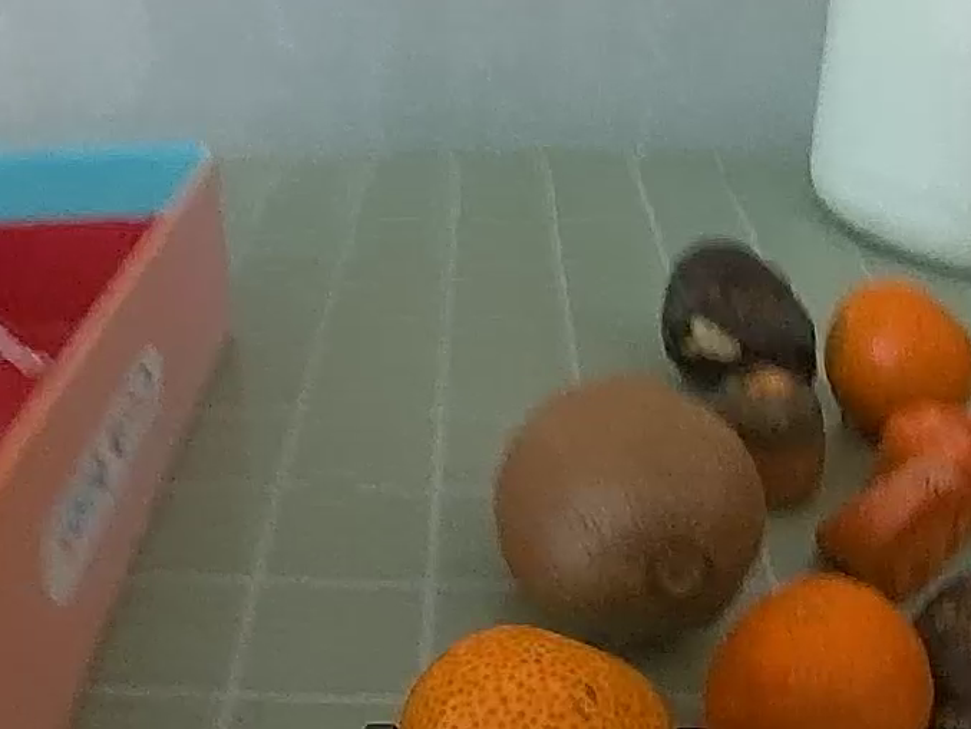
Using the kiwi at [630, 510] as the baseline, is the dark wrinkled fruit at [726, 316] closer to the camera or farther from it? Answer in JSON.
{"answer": "farther"}
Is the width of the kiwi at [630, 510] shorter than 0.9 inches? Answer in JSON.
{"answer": false}
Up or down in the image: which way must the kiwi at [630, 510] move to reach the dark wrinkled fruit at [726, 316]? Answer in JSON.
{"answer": "up"}
